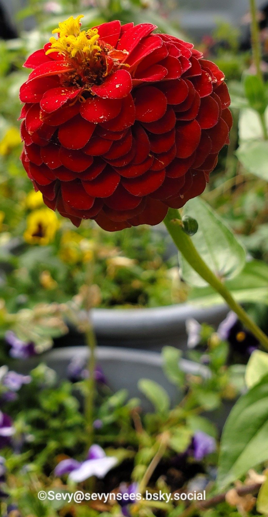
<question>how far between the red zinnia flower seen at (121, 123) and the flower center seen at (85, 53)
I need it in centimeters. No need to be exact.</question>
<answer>3</answer>
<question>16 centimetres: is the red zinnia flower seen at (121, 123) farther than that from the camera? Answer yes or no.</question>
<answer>Yes.</answer>
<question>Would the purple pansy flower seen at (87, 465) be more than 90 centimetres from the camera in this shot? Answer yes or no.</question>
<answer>No.</answer>
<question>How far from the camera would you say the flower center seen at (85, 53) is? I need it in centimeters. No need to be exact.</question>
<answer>23</answer>
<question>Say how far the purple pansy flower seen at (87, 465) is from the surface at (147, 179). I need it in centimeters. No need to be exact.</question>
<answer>21</answer>
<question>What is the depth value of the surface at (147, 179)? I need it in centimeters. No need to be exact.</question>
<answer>23</answer>
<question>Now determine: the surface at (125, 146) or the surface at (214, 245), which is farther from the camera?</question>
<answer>surface at (214, 245)</answer>
